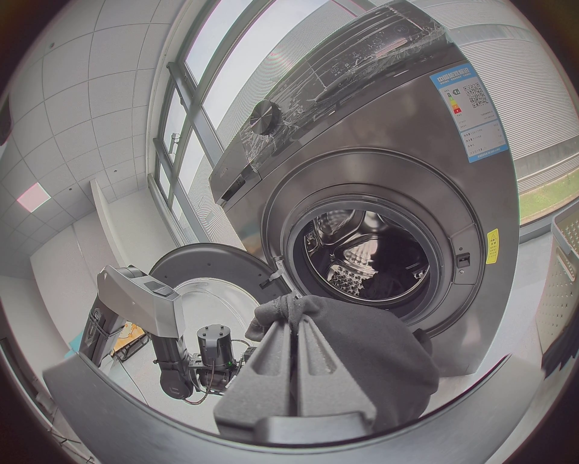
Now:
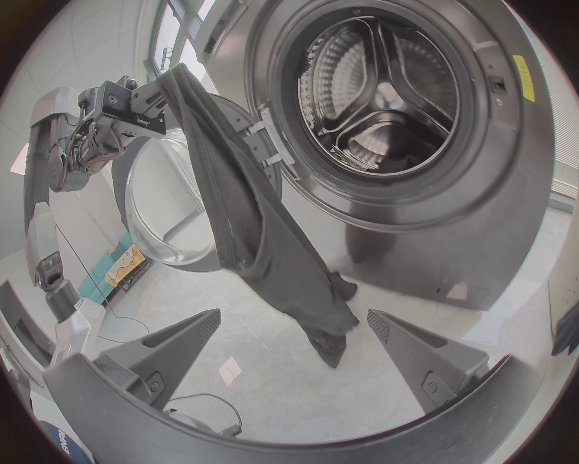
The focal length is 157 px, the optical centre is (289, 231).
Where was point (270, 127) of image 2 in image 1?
[284, 274]
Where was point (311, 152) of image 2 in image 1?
[318, 290]
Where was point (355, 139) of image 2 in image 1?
[348, 250]
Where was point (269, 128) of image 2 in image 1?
[283, 275]
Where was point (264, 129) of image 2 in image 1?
[280, 276]
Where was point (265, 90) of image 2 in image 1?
[280, 248]
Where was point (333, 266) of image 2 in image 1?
hidden
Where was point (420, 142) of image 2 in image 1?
[404, 250]
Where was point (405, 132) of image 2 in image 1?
[391, 244]
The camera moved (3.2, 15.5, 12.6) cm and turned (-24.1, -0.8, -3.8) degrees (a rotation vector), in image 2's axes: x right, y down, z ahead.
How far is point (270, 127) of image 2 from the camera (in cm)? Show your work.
Same point in image 1: (284, 274)
Lens distortion: too large to triangulate
Estimated depth ≈ 29.5 cm
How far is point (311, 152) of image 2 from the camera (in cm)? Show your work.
Same point in image 1: (318, 290)
Lens distortion: too large to triangulate
Estimated depth ≈ 31.1 cm
